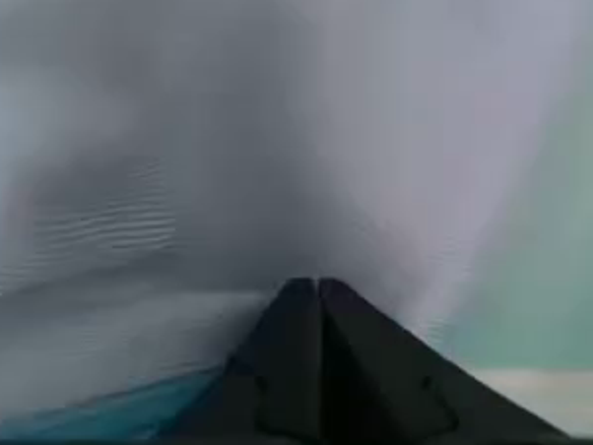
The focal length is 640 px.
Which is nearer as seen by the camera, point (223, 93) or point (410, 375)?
point (410, 375)

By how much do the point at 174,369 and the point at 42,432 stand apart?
0.03 m

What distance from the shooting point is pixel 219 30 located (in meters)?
0.10

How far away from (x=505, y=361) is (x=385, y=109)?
0.231 feet

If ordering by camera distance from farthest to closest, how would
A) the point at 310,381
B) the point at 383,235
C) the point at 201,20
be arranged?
the point at 383,235 → the point at 201,20 → the point at 310,381

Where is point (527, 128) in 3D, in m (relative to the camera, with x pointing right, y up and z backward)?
(0.045, 0.018, -0.126)

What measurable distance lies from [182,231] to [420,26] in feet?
0.18

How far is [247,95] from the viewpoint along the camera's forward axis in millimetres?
108

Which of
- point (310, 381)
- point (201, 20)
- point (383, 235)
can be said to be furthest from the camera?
point (383, 235)

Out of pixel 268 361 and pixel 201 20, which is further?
pixel 201 20

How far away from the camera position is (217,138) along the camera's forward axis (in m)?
0.11

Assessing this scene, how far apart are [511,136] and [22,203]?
0.09 m

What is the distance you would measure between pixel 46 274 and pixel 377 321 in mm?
58

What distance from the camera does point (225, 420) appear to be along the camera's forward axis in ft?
0.20

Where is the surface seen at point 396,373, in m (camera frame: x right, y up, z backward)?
(0.011, -0.017, -0.073)

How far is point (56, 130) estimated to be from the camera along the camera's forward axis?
0.10m

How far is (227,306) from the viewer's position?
123mm

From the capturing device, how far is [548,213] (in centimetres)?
13.6

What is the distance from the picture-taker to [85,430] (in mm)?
115

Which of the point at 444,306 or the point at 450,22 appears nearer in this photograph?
the point at 450,22

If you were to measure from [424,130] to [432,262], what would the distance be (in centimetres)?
2.9

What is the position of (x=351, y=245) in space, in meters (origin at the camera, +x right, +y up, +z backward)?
(0.010, -0.004, -0.124)

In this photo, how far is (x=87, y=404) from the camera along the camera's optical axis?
0.12m
